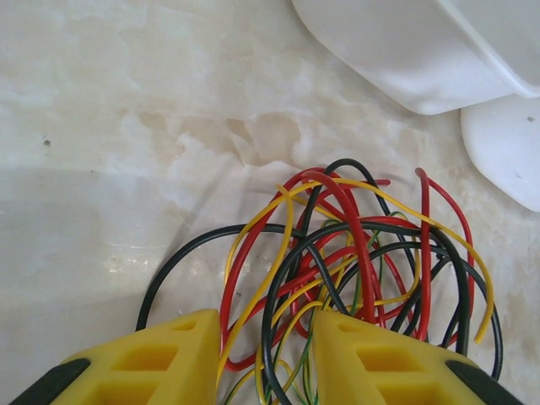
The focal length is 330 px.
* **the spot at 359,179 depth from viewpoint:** 0.183 m
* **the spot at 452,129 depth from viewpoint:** 0.241 m
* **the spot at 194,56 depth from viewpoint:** 0.139 m
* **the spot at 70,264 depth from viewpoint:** 0.107 m
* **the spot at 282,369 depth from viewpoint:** 0.144 m
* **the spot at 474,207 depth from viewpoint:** 0.245 m
